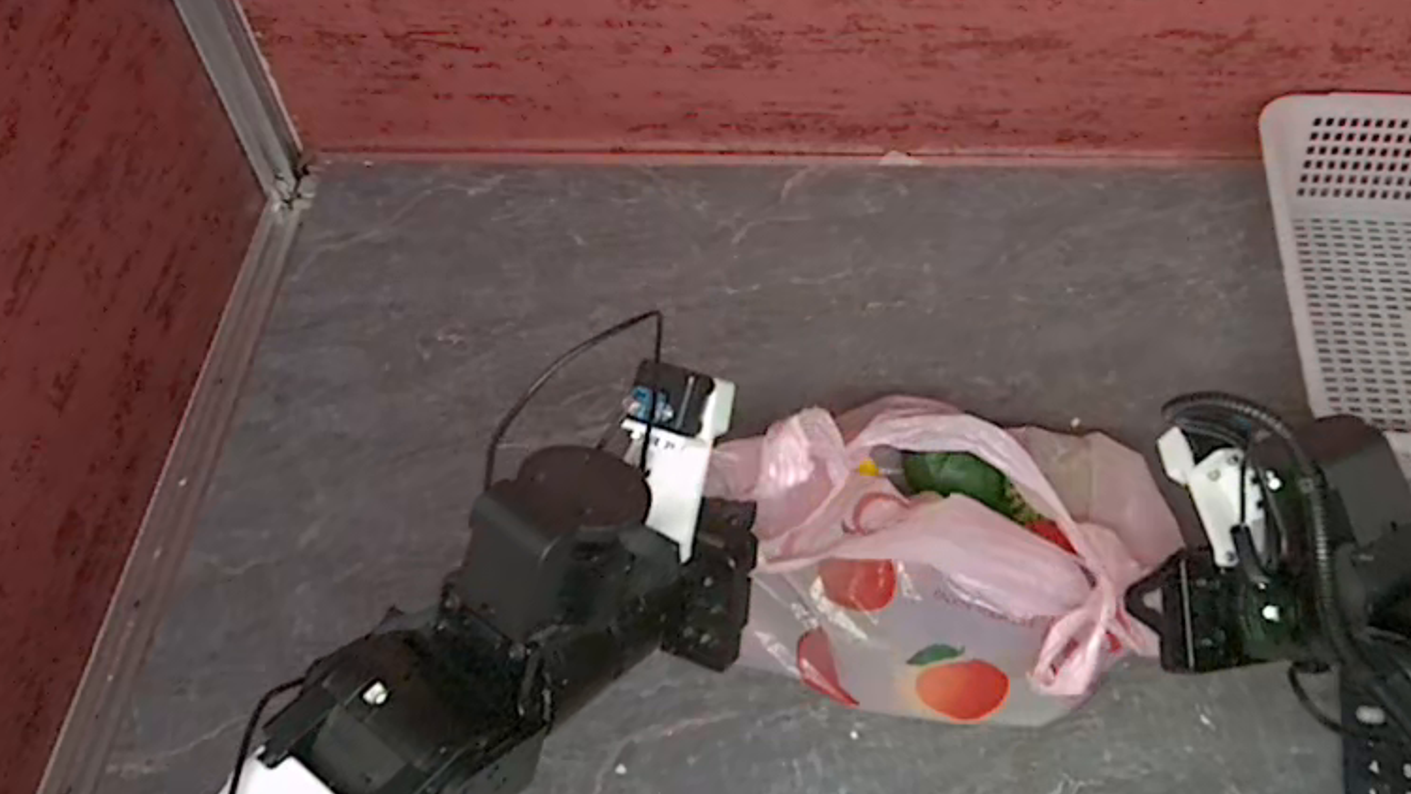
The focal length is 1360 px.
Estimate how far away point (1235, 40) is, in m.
1.165
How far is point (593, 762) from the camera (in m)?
0.888
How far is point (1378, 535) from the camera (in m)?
0.658
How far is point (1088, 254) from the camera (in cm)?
118.3
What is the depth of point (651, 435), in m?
0.637
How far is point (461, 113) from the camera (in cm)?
123.6
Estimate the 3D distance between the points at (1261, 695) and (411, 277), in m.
0.753
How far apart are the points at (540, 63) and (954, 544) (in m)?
0.613
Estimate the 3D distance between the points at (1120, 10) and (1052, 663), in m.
0.582
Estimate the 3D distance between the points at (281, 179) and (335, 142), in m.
0.062
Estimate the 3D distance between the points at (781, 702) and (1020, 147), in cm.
58.2
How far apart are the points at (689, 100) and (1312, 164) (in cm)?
55.0
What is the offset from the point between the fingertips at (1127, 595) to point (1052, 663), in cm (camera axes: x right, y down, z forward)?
-5.5, 2.5, -6.3
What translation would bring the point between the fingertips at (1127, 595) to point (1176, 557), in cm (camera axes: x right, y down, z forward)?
0.8, -4.3, -10.0
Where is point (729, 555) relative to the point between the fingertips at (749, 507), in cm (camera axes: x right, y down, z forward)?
0.0, 0.6, -11.0
